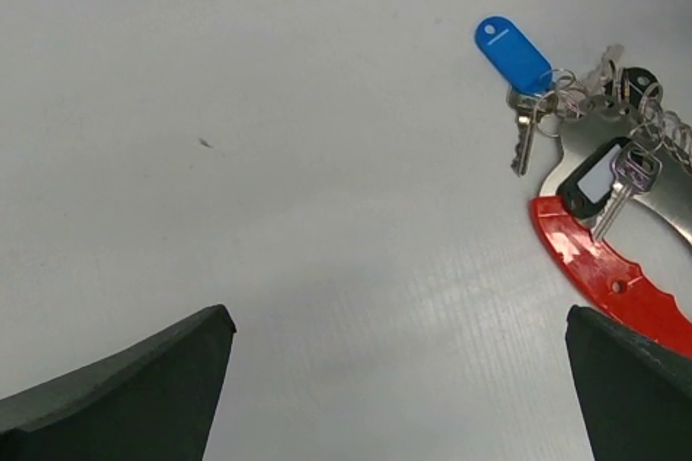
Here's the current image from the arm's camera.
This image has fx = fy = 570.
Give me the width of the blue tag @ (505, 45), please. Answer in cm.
2.1 cm.

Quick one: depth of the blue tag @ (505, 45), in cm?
29.1 cm.

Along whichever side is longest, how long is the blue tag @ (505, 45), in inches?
1.9 in.

